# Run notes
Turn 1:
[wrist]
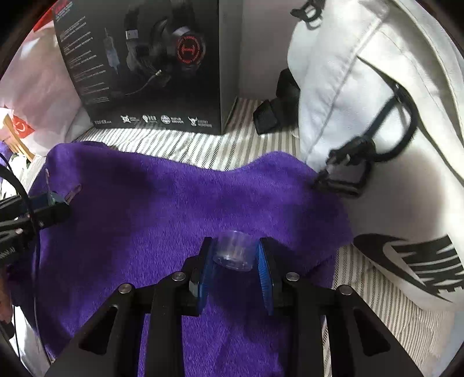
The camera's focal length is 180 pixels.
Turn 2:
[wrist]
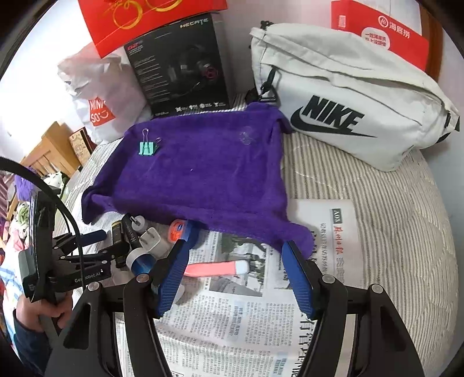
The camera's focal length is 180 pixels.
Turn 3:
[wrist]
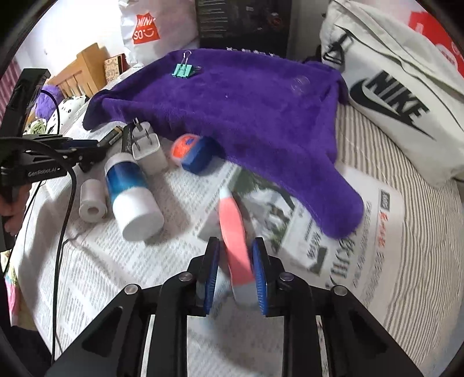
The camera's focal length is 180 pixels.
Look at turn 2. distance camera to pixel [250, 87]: 407 mm.
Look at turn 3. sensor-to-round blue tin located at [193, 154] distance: 144 mm.
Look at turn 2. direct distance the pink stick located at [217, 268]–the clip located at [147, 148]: 272 mm.
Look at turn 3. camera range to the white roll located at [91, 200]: 118 mm.
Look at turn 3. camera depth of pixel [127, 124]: 205 mm.
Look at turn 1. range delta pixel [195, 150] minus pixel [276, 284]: 108 mm.
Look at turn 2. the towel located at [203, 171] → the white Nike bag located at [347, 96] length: 248 mm.
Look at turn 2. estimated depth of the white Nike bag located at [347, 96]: 183 mm.
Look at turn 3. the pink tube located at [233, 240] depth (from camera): 114 mm.
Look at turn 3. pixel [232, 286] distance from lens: 103 mm.
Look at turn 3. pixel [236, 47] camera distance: 286 mm.
